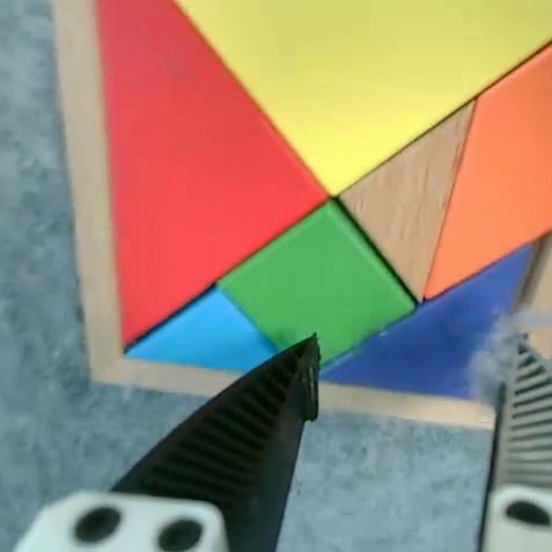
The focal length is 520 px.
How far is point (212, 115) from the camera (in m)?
0.108
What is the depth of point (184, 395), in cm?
15.5
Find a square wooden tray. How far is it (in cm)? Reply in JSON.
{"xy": [75, 230], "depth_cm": 12.1}
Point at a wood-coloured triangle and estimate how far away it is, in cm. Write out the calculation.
Pixel: (408, 224)
Edge pixels: (363, 178), (449, 201)
Size in pixels = √((449 − 363)² + (201 − 178)²) = 89 px
Physical size ≈ 2.0 cm
Distance from the camera = focal length × physical size / size in pixels = 520 × 2.0 / 89 = 11.7 cm
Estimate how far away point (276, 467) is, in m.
0.101
